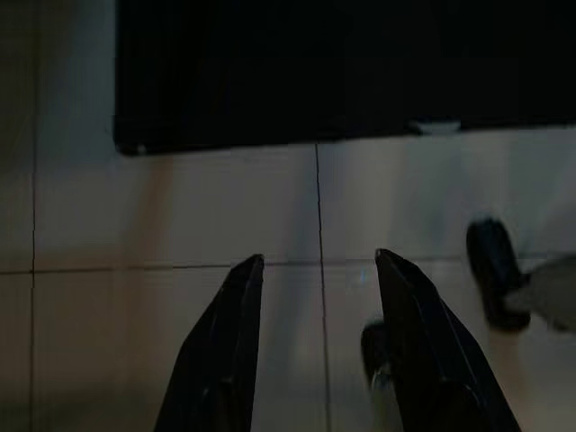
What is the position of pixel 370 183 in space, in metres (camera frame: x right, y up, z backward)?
(0.145, 0.058, -0.651)

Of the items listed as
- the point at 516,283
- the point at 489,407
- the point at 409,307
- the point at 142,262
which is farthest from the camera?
the point at 142,262

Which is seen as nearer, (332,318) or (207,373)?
(207,373)

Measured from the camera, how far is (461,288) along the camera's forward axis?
2.028 ft

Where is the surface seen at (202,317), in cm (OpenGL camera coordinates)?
(-1.9, -2.3, -8.2)

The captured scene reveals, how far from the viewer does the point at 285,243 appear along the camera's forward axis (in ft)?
2.18

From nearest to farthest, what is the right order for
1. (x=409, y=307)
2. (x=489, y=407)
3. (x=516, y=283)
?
(x=489, y=407), (x=409, y=307), (x=516, y=283)

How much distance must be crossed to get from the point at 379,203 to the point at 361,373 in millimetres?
296

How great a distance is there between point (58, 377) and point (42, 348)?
0.228ft

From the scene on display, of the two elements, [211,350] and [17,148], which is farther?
[17,148]

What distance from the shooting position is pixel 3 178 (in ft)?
2.68

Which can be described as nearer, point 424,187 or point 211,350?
point 211,350

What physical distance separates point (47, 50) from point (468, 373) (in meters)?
1.04

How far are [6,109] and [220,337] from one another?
102.1 centimetres

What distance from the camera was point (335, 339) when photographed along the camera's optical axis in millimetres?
638

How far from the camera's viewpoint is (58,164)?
31.57 inches

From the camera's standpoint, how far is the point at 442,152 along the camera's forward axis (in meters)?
0.64

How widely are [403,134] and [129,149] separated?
0.55 meters

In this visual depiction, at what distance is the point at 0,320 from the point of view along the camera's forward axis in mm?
779

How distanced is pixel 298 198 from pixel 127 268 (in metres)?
0.38

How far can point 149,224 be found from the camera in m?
0.74

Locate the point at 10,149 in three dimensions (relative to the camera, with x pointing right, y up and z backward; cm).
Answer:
(-63.4, 15.0, -82.3)

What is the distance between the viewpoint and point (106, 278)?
0.75 m
